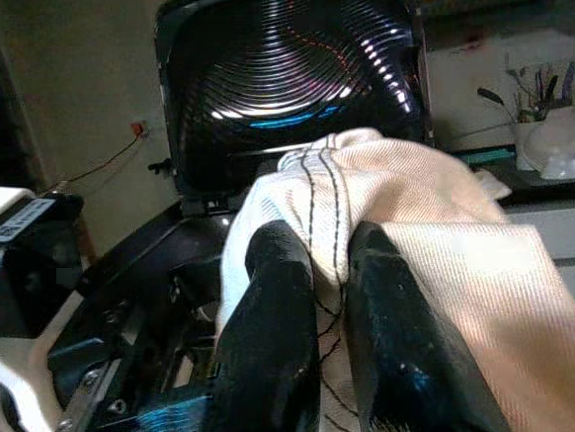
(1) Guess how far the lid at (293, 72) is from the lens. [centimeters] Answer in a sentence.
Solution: In camera coordinates, the lid at (293, 72) has a depth of 62.8 centimeters.
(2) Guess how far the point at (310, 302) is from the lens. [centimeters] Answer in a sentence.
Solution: In camera coordinates, the point at (310, 302) has a depth of 6.7 centimeters.
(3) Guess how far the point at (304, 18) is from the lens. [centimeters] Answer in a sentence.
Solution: In camera coordinates, the point at (304, 18) has a depth of 60.4 centimeters.
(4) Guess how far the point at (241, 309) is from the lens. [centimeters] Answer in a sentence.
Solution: In camera coordinates, the point at (241, 309) has a depth of 6.8 centimeters.
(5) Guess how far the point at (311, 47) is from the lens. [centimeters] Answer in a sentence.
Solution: In camera coordinates, the point at (311, 47) has a depth of 61.2 centimeters.
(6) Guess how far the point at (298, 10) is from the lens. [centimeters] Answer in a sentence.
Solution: In camera coordinates, the point at (298, 10) has a depth of 60.3 centimeters.
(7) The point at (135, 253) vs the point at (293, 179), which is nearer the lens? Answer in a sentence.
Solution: Between the point at (135, 253) and the point at (293, 179), the one that comes first in depth is the point at (293, 179).
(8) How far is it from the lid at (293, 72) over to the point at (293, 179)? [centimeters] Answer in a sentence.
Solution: A straight line from the lid at (293, 72) to the point at (293, 179) would be 56.9 centimeters long.
